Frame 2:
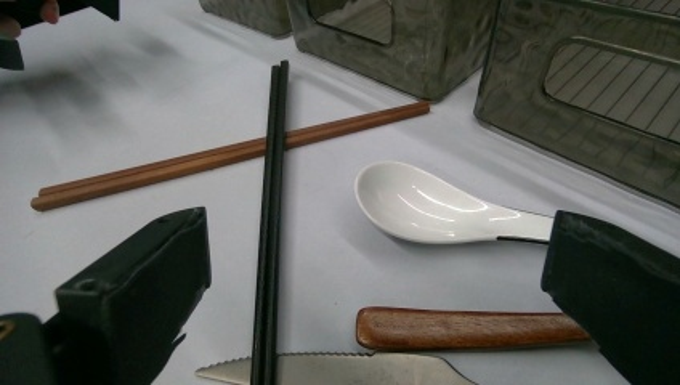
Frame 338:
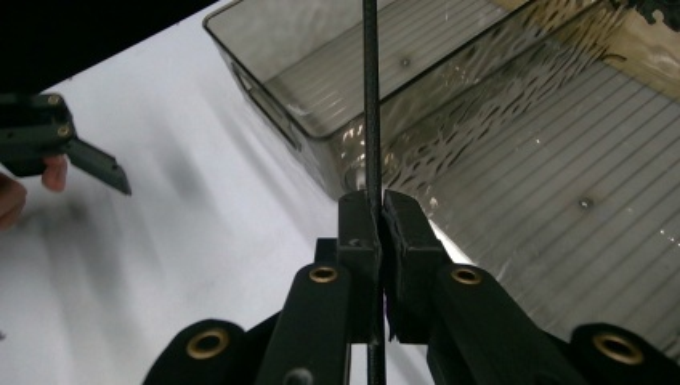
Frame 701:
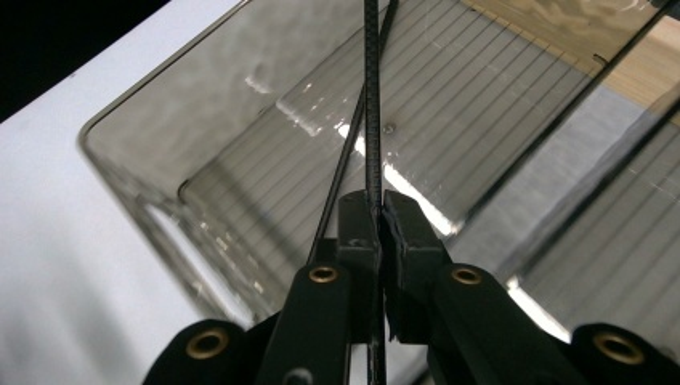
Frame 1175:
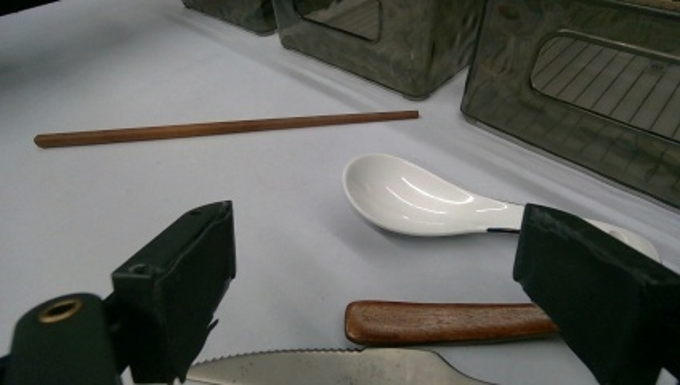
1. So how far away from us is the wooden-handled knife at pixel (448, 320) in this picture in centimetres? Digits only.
12.7
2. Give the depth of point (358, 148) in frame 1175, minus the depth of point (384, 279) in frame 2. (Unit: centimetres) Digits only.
5.1
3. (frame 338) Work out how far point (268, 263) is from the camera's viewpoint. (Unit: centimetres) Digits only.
23.5
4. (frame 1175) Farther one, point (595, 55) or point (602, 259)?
point (595, 55)
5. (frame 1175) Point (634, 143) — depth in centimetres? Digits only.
15.5
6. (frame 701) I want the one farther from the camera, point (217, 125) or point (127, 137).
point (217, 125)
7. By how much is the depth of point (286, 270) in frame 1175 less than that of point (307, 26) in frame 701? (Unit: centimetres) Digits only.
6.8
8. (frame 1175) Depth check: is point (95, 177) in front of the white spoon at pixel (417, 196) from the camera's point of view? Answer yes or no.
No.
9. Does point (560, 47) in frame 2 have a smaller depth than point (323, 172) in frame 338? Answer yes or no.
Yes.
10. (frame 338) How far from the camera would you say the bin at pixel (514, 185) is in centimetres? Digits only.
23.5
